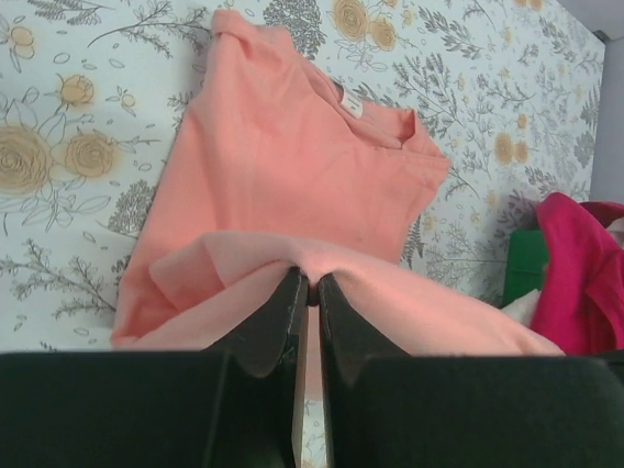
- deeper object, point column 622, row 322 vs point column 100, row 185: point column 622, row 322
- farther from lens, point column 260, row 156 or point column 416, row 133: point column 416, row 133
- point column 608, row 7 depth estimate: 60 cm
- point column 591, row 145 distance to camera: 66 cm
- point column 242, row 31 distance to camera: 28 cm
